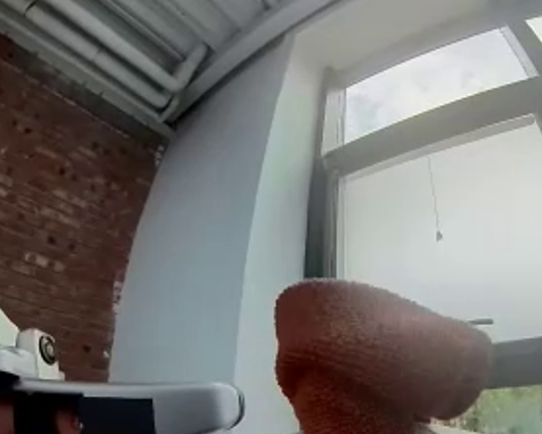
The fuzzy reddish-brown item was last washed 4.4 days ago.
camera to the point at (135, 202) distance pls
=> 192.5cm.
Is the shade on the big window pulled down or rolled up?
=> Pulled down most of the way
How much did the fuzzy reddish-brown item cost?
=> I can't tell its price from the photo.
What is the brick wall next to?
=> The brick wall is next to a smooth, pale painted wall.
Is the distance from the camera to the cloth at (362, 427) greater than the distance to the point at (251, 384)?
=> No.
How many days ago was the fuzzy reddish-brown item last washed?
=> It was last washed 4.4 days ago.
